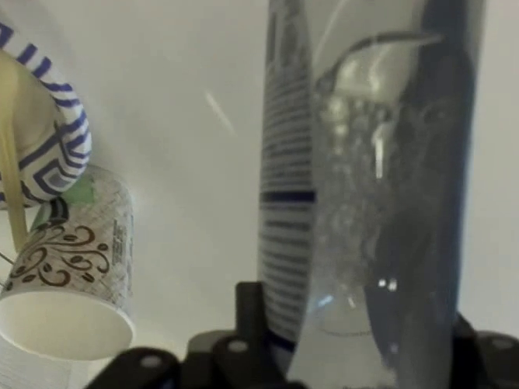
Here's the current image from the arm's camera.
### How long is the cup near (60, 317) in actual size (mm)?
108 millimetres

### What does the cup near (60, 317) measure across (mm)?
71 millimetres

### Depth reading at the cup near (60, 317) (mm)?
347 millimetres

